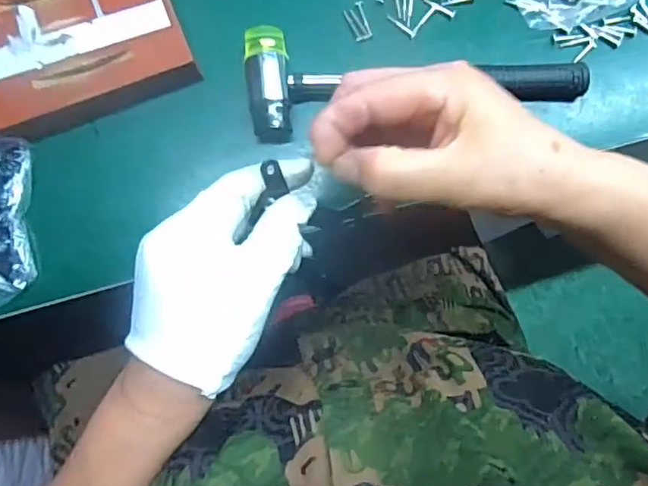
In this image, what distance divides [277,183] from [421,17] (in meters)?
0.187

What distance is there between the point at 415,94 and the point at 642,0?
0.274 meters

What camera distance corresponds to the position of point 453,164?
0.245 m

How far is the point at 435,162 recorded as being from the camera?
0.809 feet

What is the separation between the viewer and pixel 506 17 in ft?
1.284

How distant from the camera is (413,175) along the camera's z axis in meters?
0.247

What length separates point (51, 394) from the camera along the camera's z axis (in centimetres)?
55.2

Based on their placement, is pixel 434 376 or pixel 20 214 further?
pixel 20 214

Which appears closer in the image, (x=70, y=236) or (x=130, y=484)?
(x=130, y=484)

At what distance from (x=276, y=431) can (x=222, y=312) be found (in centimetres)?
7.2

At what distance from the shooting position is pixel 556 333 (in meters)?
1.145

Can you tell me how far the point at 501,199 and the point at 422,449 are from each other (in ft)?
0.399

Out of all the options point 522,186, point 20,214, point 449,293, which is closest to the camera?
point 522,186

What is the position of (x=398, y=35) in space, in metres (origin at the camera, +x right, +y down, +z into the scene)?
(0.056, -0.153, 0.391)

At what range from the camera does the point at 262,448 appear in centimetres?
29.7

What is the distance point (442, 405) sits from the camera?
27.8 centimetres

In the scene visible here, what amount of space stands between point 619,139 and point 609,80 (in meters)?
0.046

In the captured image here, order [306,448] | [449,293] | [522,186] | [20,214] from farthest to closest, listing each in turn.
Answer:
[449,293] → [20,214] → [306,448] → [522,186]

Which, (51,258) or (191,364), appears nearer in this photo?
(191,364)

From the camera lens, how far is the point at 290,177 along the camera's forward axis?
1.006 feet

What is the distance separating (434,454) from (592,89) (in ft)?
0.965

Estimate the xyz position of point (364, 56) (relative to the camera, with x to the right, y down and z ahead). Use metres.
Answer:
(0.030, -0.136, 0.389)

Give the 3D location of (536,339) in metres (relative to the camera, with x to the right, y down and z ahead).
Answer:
(0.453, 0.202, 1.145)
